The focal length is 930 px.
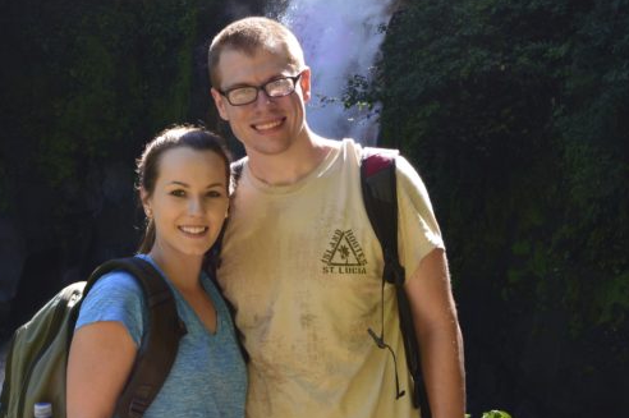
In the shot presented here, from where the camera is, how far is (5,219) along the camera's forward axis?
39.7ft

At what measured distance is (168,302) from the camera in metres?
1.67

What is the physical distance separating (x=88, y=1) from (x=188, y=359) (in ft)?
38.6

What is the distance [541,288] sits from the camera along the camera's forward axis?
27.0ft

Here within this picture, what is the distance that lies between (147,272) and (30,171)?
444 inches

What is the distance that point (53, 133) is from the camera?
12.4 m

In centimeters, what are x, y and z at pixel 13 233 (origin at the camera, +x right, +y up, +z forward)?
(-400, -32, 1205)

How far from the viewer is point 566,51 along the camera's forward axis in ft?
26.2

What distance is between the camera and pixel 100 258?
12.2 m

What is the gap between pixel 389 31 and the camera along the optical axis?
10.1 m

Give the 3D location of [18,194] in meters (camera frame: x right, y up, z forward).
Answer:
(-4.00, 0.19, 12.25)

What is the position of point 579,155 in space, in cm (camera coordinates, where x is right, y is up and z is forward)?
(221, 45, 794)

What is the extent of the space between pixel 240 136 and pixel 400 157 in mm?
338

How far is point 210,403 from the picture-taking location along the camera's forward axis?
1.72 meters

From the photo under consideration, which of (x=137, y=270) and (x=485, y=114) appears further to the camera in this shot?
(x=485, y=114)

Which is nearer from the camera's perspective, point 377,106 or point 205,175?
point 205,175

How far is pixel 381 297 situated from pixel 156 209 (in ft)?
1.60

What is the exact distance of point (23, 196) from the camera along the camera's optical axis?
12278 mm

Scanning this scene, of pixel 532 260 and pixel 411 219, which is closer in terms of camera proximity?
pixel 411 219

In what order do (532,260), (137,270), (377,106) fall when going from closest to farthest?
(137,270)
(532,260)
(377,106)

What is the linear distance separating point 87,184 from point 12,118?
148cm

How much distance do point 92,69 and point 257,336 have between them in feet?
36.9

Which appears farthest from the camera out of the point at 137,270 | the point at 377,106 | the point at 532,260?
the point at 377,106
